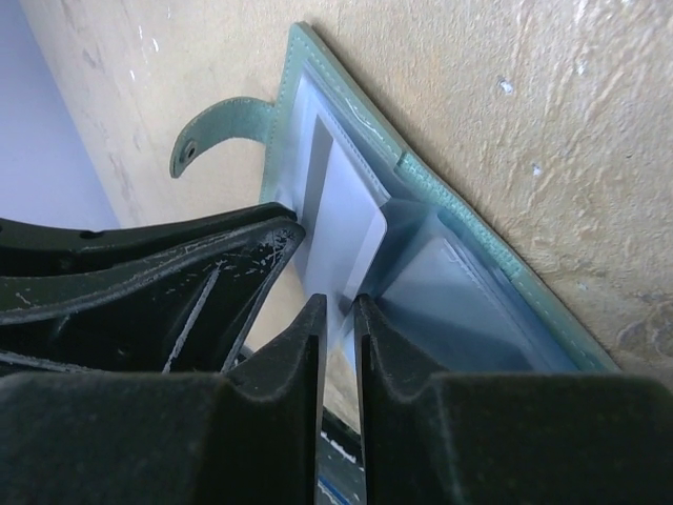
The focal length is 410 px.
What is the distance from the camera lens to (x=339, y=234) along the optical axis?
0.472 feet

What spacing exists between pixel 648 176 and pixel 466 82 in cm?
4.4

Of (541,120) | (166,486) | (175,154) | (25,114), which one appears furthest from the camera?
(25,114)

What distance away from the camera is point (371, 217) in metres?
0.12

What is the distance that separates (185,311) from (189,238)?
0.098 ft

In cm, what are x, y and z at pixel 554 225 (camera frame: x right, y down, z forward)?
(4.9, -0.8, 9.5)

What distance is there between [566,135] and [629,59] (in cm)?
1.7

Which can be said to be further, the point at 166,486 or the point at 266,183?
the point at 266,183

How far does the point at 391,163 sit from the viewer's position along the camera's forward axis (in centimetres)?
11.6

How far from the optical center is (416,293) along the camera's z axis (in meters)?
0.13

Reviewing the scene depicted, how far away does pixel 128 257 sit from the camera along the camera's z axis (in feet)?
0.53

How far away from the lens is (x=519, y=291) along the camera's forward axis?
10.6 cm

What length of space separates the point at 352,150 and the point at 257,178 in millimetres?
95

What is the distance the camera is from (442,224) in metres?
0.11

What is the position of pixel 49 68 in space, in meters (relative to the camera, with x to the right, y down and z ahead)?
(-0.416, -0.268, 0.578)

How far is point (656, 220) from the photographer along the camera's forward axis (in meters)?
0.08

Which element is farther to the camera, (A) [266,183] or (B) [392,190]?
(A) [266,183]

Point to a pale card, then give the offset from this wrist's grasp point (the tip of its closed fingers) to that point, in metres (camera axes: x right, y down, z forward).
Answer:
(346, 233), offset (0.002, -0.024, -0.011)
